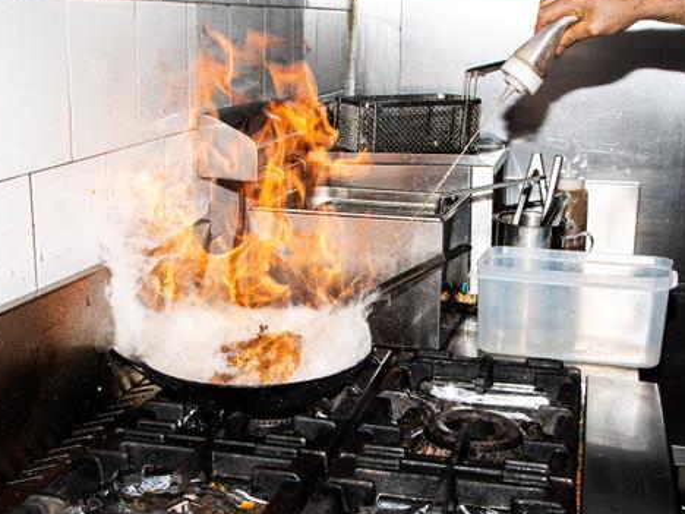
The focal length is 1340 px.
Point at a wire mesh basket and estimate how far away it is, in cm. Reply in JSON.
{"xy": [404, 123], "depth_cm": 235.3}
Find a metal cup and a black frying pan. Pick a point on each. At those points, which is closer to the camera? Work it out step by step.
Metal cup: pixel (532, 232), depth ~ 212.6 cm
Black frying pan: pixel (283, 391), depth ~ 155.3 cm
Comparison: 155.3 < 212.6
Closer to the camera: black frying pan
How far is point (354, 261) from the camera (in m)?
1.989
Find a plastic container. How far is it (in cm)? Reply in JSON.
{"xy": [574, 305], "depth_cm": 185.4}
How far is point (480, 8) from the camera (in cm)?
281.9
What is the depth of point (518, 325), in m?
1.887
